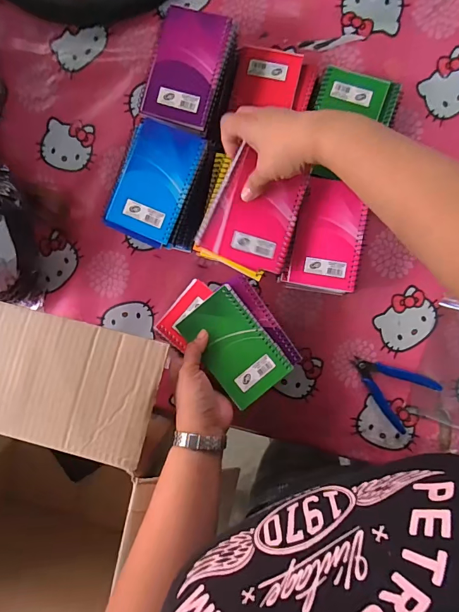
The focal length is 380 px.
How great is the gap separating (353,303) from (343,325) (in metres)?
0.034

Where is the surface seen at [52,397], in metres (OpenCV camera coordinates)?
(-0.194, 0.100, 0.421)

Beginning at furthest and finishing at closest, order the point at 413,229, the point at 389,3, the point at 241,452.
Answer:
the point at 241,452, the point at 389,3, the point at 413,229

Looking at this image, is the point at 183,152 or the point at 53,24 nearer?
the point at 183,152

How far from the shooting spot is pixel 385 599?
20.1 cm

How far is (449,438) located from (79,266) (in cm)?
57.9

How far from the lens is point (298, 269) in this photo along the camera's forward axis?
0.482 metres

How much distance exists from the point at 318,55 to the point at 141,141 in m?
0.268

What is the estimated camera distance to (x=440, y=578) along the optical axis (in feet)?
0.632

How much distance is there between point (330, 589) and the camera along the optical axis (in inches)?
8.57

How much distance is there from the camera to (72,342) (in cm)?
42.5

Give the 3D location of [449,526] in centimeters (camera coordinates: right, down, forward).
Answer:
(11.8, 11.8, 20.6)

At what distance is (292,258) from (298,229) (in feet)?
0.117

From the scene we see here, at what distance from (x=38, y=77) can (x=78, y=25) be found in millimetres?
91

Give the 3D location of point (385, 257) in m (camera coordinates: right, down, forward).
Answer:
(0.215, -0.067, 0.527)

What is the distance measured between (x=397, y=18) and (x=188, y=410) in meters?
0.564

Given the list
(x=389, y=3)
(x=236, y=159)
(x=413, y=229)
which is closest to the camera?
(x=413, y=229)

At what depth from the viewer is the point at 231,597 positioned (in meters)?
0.236

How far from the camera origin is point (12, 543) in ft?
2.035

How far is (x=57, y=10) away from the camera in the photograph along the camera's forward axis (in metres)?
0.540

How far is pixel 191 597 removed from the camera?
24.8 centimetres

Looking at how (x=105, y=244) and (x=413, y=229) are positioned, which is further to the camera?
(x=105, y=244)
